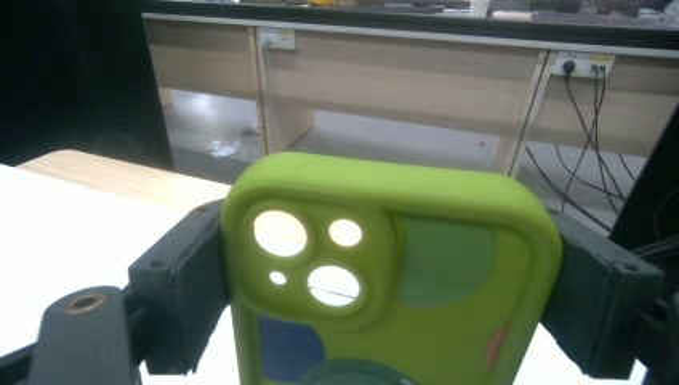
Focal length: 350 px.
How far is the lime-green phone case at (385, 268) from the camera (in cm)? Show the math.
Physical size ≈ 7.8 cm
Edges: (226, 268), (558, 268)
Apparent size = 558 − 226 = 332 px
Distance = focal length × physical size / apparent size = 350 × 7.8 / 332 = 8.2 cm
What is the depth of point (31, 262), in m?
0.324
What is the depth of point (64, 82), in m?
1.295
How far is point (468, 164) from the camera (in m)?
1.946
